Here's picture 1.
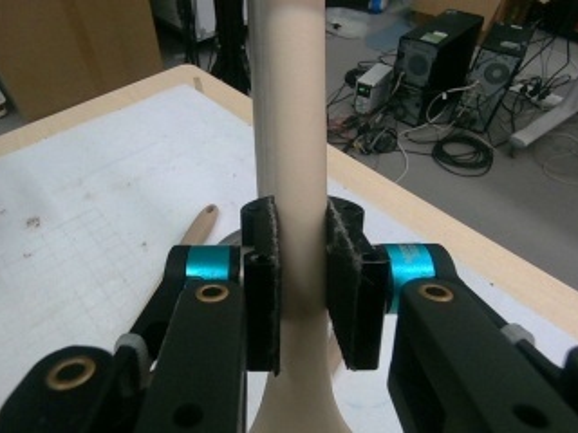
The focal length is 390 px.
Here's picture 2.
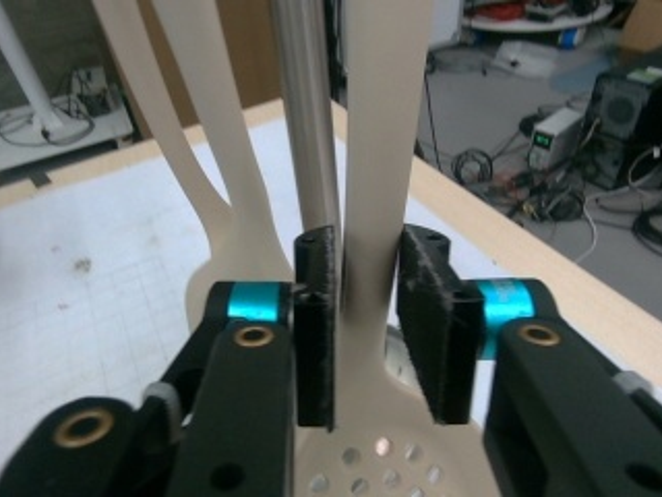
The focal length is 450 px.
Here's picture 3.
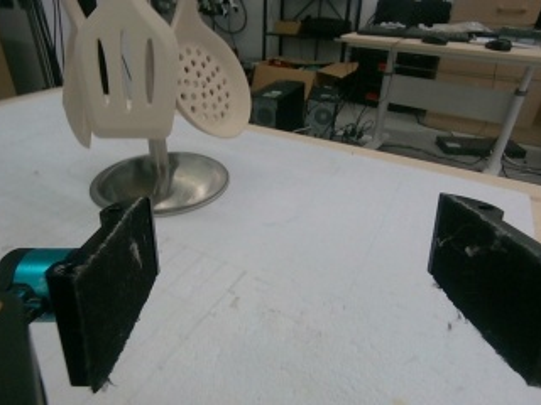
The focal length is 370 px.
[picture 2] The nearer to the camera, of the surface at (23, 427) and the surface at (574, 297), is the surface at (23, 427).
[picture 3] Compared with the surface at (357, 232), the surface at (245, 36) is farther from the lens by 2.958m.
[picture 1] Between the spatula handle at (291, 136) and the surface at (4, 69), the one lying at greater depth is the surface at (4, 69).
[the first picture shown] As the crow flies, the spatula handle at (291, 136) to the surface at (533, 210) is 1.545m.
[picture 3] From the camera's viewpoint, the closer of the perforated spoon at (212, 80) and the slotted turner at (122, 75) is the slotted turner.
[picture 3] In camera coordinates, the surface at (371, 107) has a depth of 2.850m.
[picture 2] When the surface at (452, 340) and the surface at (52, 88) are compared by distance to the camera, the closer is the surface at (452, 340).
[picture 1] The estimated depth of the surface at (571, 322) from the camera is 0.408m.
